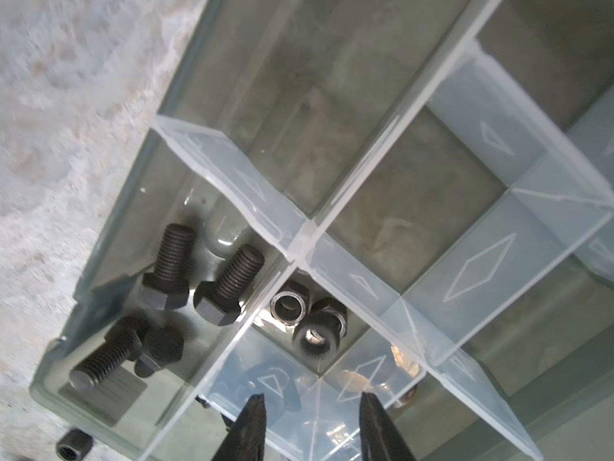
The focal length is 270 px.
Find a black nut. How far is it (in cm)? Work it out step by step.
Position in the image: (75, 443)
Edges: (63, 436), (85, 455)
Apparent size = sqrt((85 - 63)^2 + (455 - 436)^2) = 29 px
Physical size: about 2.3 cm
Distance = focal length * physical size / apparent size = 270 * 2.3 / 29 = 21.4 cm
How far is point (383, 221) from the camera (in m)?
0.141
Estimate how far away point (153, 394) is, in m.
0.181
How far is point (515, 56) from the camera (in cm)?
11.3
